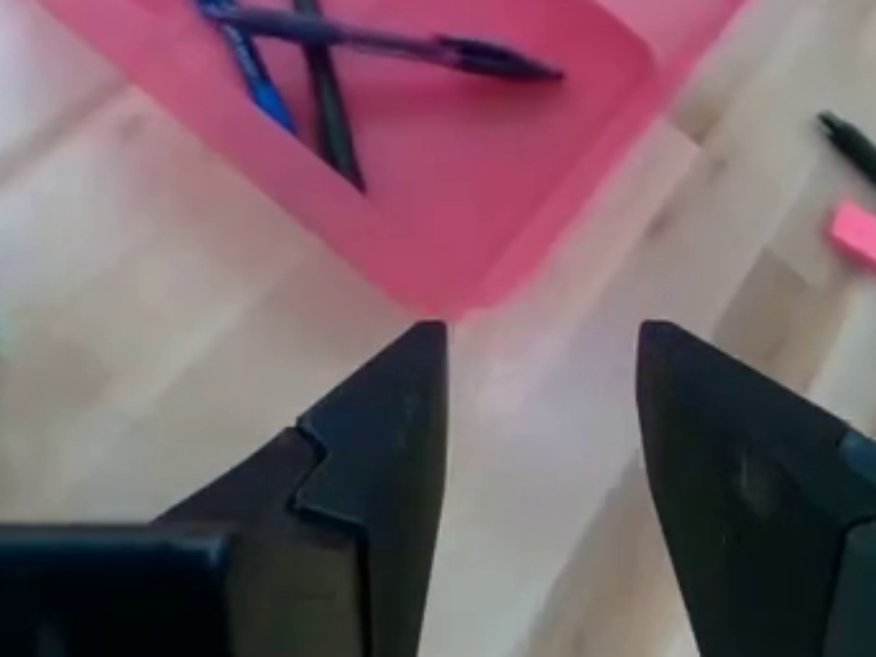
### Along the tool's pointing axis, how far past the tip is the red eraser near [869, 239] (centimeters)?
23.4 centimeters

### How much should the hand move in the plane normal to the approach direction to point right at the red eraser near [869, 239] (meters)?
right by 0.156 meters; down by 0.073 meters

